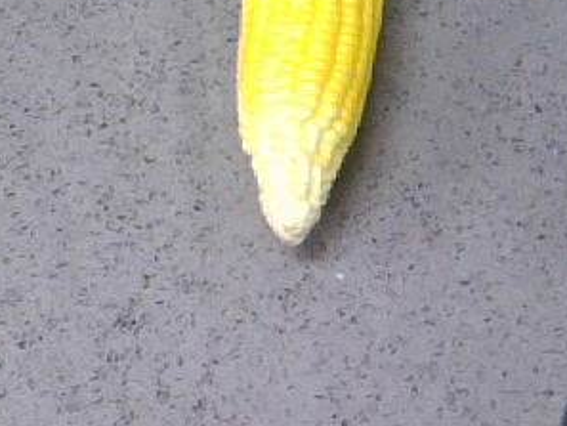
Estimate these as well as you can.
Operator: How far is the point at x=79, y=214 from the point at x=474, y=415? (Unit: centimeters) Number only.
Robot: 13.8
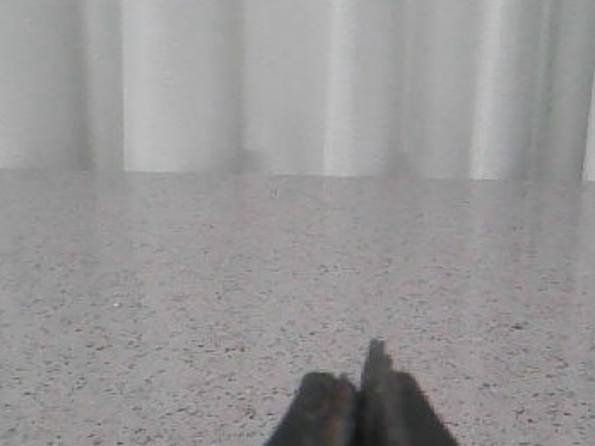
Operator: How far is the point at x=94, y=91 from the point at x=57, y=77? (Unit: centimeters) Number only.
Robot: 3.3
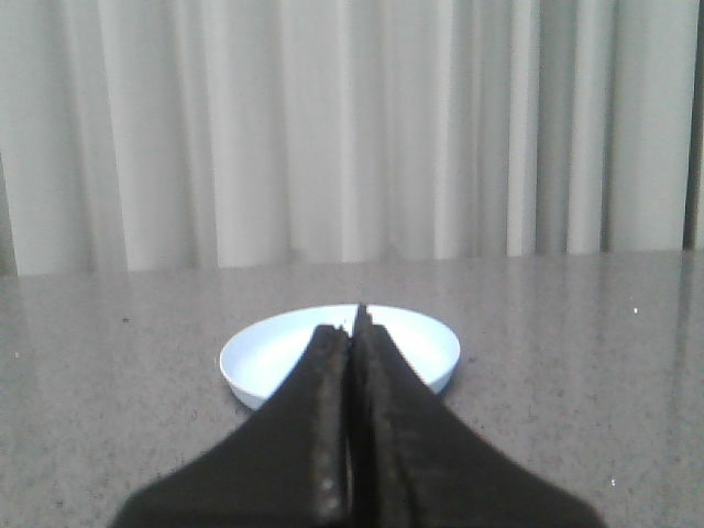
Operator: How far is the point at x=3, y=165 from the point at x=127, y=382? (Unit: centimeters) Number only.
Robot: 47.4
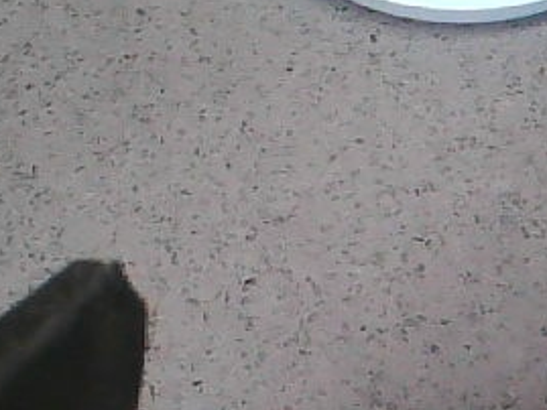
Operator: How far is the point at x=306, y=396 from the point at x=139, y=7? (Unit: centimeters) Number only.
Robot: 16.3
